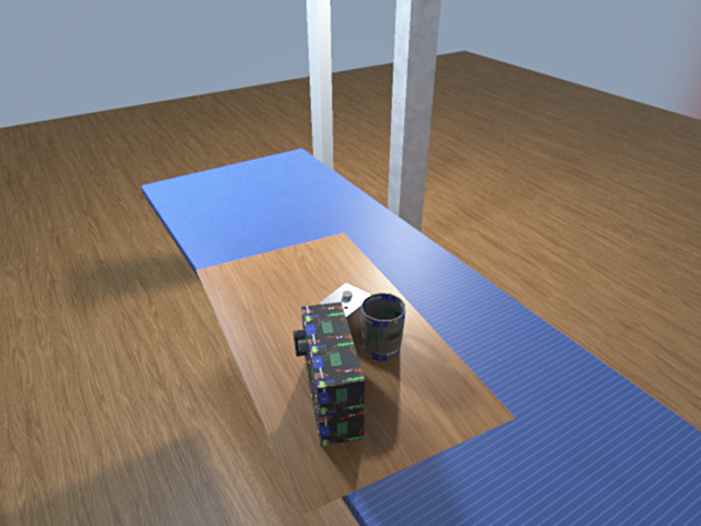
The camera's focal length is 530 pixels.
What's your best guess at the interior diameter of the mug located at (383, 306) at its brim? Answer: 8.2 centimetres
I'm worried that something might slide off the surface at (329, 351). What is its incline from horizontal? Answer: 0 deg
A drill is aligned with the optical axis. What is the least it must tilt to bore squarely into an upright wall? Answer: 34 deg
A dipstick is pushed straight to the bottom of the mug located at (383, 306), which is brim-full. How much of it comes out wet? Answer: 10.1 centimetres
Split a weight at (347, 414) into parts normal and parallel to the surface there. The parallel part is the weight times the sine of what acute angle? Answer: 90 deg
